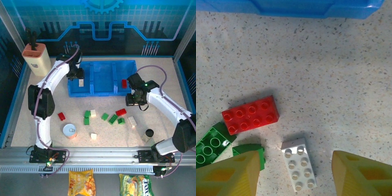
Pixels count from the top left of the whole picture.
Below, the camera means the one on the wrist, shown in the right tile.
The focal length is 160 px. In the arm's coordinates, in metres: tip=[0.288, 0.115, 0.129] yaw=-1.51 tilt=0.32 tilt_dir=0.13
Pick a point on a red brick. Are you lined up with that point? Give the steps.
Red brick: pixel (250, 114)
Where the gripper would land: (296, 113)
Offset right in the picture ~ -0.056 m
Offset up in the picture ~ 0.002 m
Picture right, in the arm's axes = (cos(yaw), sin(yaw)) = (cos(-1.51), sin(-1.51)) = (0.061, -0.998)
Picture up, in the arm's axes = (-sin(yaw), cos(yaw)) = (0.998, 0.061)
Move = offset right * picture right + offset up * picture up = -0.056 * (0.061, -0.998) + 0.002 * (0.998, 0.061) = (-0.001, 0.056) m
Goal = tip + move = (0.288, 0.115) + (-0.001, 0.056) = (0.287, 0.171) m
Distance to move = sqrt((-0.001)**2 + 0.056**2) = 0.056 m
Lined up (within 0.02 m)? 0.056 >= 0.02, so no
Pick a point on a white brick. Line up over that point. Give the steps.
White brick: pixel (299, 163)
Where the gripper would land: (296, 113)
Offset right in the picture ~ 0.002 m
Offset up in the picture ~ -0.062 m
Picture right, in the arm's axes = (cos(yaw), sin(yaw)) = (cos(-1.51), sin(-1.51)) = (0.061, -0.998)
Picture up, in the arm's axes = (-sin(yaw), cos(yaw)) = (0.998, 0.061)
Move = offset right * picture right + offset up * picture up = 0.002 * (0.061, -0.998) + (-0.062) * (0.998, 0.061) = (-0.062, -0.006) m
Goal = tip + move = (0.288, 0.115) + (-0.062, -0.006) = (0.226, 0.109) m
Distance to move = sqrt((-0.062)**2 + (-0.006)**2) = 0.062 m
Lined up to begin with (within 0.02 m)? 0.062 >= 0.02, so no
